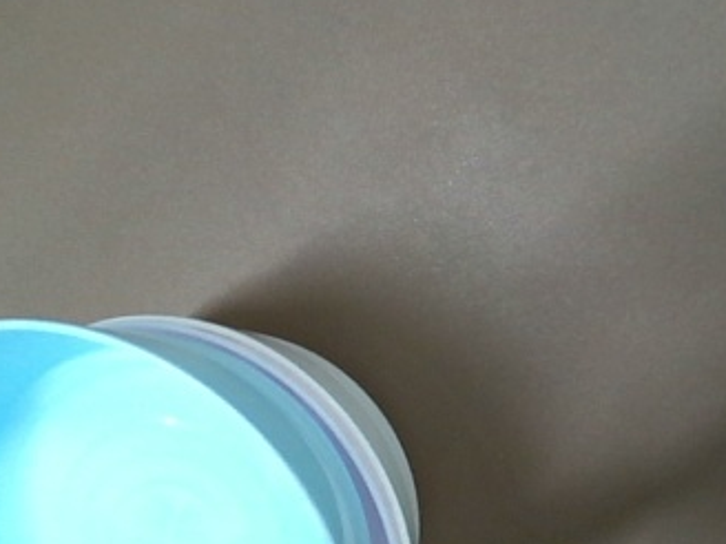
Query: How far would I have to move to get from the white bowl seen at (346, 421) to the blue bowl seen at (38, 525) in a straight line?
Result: The white bowl seen at (346, 421) and the blue bowl seen at (38, 525) sit about 81 mm from each other.
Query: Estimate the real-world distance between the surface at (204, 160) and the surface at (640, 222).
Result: The distance separating the surface at (204, 160) and the surface at (640, 222) is roughly 120 mm.
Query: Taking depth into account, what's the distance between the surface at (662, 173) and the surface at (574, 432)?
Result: The actual distance between the surface at (662, 173) and the surface at (574, 432) is close to 69 mm.
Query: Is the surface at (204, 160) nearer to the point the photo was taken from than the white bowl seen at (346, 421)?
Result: No.
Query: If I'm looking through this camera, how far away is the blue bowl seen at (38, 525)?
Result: The range from the camera to the blue bowl seen at (38, 525) is 204 mm.
